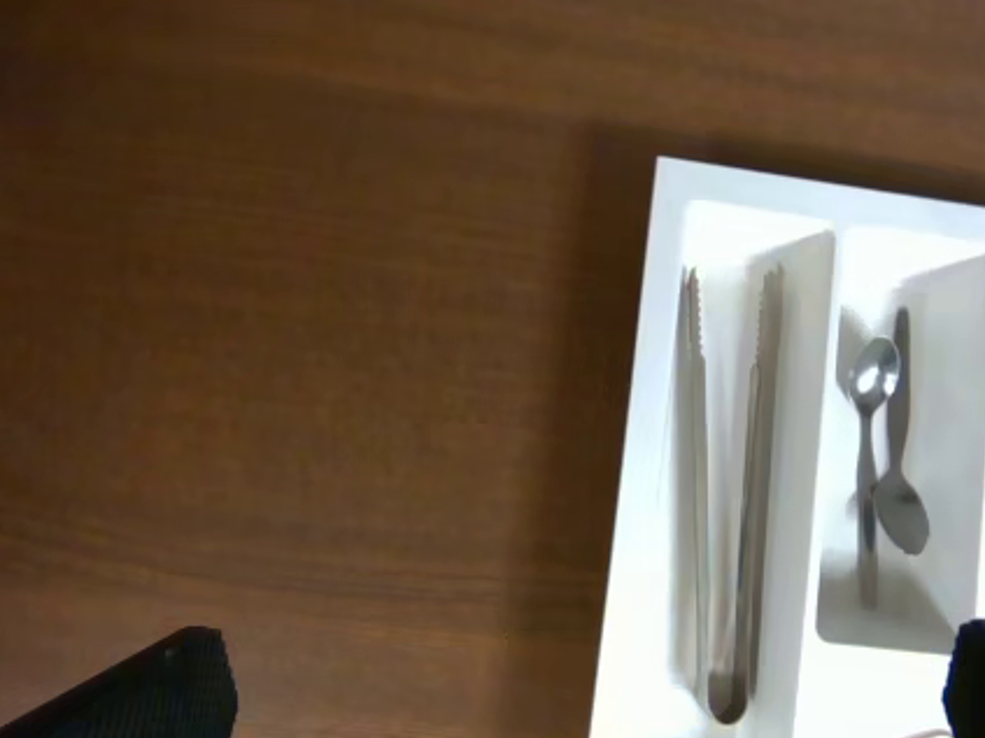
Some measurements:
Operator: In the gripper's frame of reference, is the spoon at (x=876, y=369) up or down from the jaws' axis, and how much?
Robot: down: 92 mm
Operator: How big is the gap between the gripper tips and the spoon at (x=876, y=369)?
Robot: 348 mm
